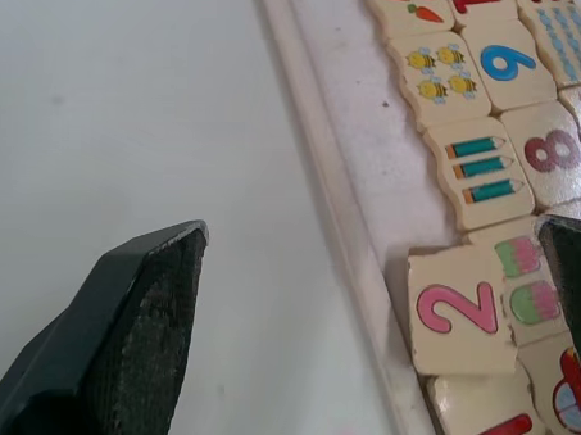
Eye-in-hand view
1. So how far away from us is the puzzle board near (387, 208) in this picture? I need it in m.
0.158 meters from the camera.
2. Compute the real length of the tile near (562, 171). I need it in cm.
Probably 3.5 centimeters.
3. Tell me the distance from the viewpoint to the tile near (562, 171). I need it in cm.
16.9 centimeters or so.
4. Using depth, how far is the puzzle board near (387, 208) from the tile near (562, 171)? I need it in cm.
They're about 6.2 centimeters apart.
